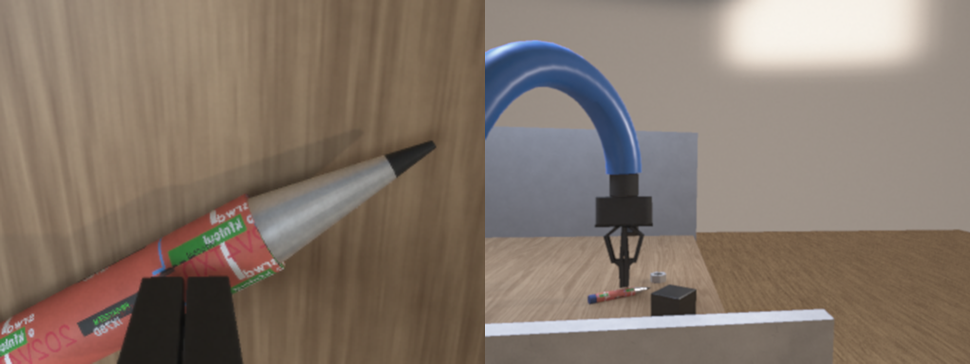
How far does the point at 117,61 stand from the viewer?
0.110m

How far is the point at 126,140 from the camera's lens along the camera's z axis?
11.7 cm

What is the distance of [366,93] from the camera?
0.382 ft

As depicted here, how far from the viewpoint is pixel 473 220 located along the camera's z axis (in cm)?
13.1

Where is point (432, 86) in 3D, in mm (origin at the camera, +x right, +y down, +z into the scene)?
(39, -20, 117)

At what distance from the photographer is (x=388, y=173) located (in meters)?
0.111

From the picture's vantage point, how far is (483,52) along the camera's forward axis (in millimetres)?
115

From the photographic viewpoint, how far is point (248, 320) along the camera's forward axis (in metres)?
0.139

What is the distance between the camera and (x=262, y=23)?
0.356ft

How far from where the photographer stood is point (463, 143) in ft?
0.403

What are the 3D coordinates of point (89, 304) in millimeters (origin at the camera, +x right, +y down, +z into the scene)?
(-32, 25, 116)

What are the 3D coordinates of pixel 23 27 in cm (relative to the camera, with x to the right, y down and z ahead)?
(-4.3, -3.0, 10.5)
